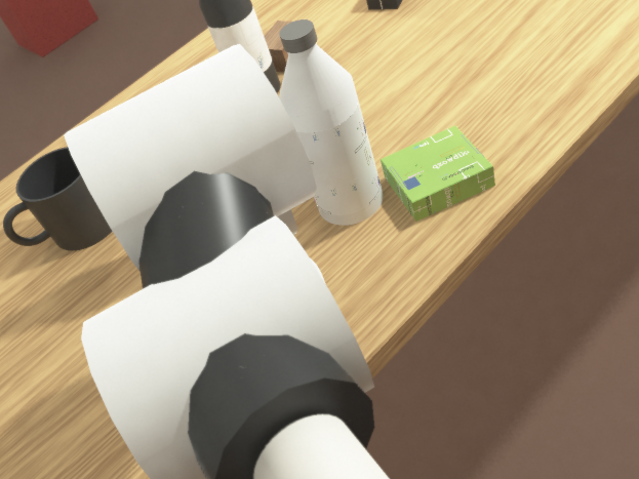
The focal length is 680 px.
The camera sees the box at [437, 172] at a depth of 673 millimetres.
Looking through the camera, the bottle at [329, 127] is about 605 millimetres away.
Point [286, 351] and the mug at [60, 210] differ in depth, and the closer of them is point [286, 351].
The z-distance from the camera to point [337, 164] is 636 millimetres.
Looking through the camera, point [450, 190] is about 662 millimetres away.
